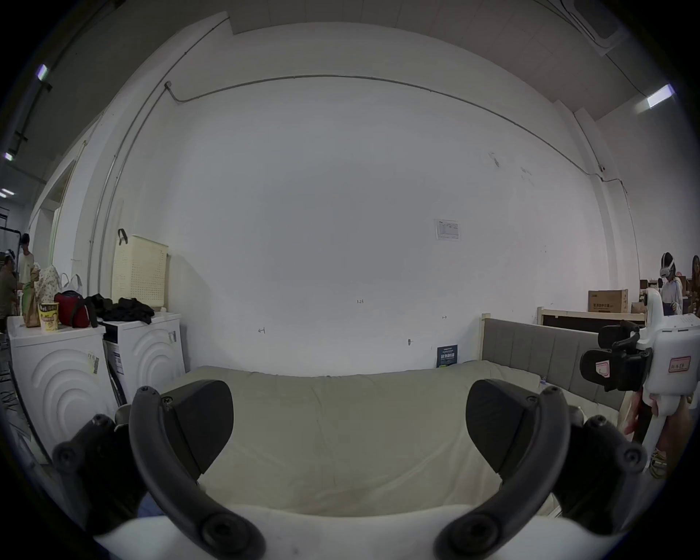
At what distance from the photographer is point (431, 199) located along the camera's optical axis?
1.432 metres

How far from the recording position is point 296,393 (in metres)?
0.937

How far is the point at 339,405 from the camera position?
0.835 meters

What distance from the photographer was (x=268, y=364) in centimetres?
124.0

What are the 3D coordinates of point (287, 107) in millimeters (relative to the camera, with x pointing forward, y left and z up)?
(1369, 560, 1552)

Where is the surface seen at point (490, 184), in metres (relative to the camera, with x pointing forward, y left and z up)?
(1.495, -1.297, 0.890)

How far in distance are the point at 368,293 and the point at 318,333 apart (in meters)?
0.409

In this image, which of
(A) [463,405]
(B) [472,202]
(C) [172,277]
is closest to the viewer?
(A) [463,405]

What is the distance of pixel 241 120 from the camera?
1.320 meters

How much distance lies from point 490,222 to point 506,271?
436 mm

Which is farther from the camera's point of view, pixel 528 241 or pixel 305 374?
pixel 528 241

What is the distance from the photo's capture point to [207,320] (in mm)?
1222

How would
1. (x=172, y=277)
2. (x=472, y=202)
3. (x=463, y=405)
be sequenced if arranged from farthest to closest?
(x=472, y=202), (x=172, y=277), (x=463, y=405)

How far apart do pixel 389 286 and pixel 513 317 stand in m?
1.219

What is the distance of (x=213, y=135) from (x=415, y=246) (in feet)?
6.569

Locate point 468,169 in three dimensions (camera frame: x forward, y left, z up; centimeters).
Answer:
(148.6, -105.6, 99.4)

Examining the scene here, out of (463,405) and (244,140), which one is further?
(244,140)

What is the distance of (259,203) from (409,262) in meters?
1.129

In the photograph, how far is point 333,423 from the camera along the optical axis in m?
0.692

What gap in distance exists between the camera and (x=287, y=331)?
1.271 m

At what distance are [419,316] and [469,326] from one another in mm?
451

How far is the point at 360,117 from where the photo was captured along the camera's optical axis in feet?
4.689

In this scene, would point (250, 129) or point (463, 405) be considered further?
point (250, 129)
